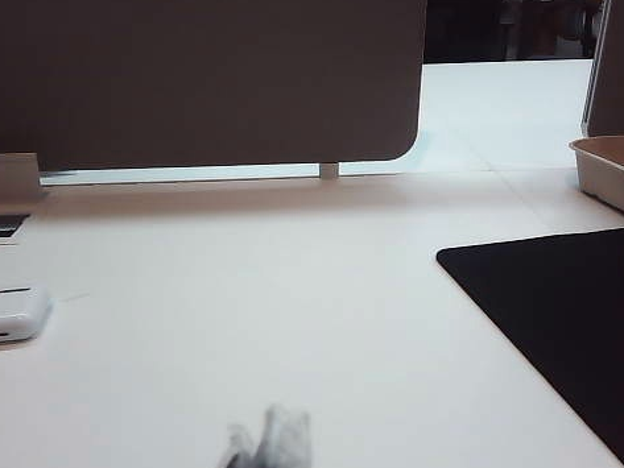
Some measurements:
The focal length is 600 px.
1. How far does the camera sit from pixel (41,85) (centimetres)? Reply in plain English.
Measured from the camera, pixel (41,85) is 63.8 cm away.
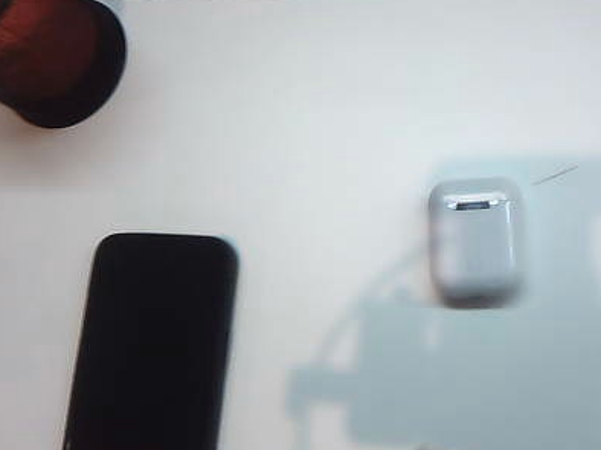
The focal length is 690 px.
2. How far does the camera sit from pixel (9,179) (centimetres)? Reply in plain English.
Measured from the camera, pixel (9,179) is 42.9 cm away.
